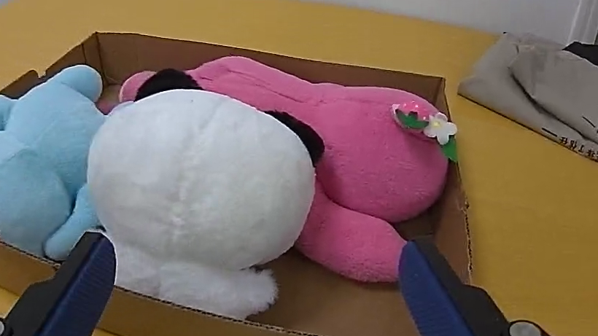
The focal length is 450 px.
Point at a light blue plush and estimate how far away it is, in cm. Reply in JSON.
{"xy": [20, 159], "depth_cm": 31.5}
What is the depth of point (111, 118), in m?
0.310
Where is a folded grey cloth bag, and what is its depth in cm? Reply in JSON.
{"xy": [567, 101], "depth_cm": 55.3}
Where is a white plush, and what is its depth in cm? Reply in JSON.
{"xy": [195, 181], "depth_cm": 26.4}
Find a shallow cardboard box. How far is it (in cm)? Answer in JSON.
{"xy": [276, 334], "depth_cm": 23.4}
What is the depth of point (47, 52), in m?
0.694
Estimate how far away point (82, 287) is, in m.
0.093
